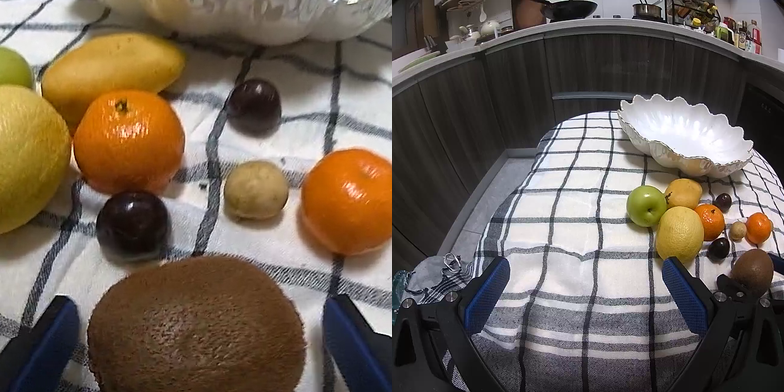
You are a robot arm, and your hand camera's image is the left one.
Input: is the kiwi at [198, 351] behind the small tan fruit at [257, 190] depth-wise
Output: No
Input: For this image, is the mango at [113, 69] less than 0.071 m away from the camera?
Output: No
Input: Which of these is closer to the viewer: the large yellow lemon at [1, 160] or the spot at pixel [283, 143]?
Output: large yellow lemon at [1, 160]
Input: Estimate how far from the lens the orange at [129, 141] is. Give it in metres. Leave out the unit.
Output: 0.137
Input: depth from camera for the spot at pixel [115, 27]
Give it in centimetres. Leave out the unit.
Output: 23.3
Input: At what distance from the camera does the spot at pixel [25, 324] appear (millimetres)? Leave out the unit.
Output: 125
